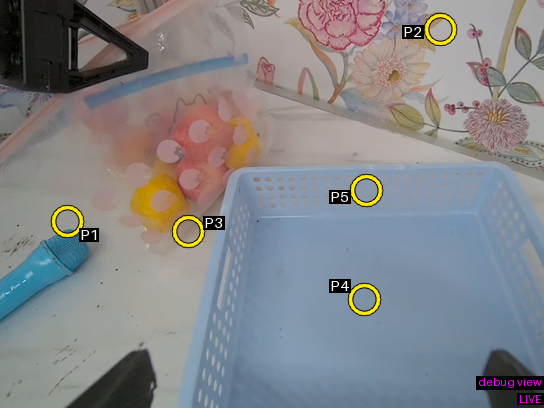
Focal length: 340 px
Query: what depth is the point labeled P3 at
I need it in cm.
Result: I'd estimate 49.0cm.
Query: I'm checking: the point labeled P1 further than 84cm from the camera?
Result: No
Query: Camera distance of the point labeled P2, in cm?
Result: About 46.0cm.
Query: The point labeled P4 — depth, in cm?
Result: Roughly 38.7cm from the viewpoint.
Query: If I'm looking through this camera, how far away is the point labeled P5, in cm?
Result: Approximately 42.6cm.
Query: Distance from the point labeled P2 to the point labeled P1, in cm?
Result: About 60.2cm, straight-line.
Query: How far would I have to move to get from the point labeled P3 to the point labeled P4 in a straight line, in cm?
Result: ~25.1cm
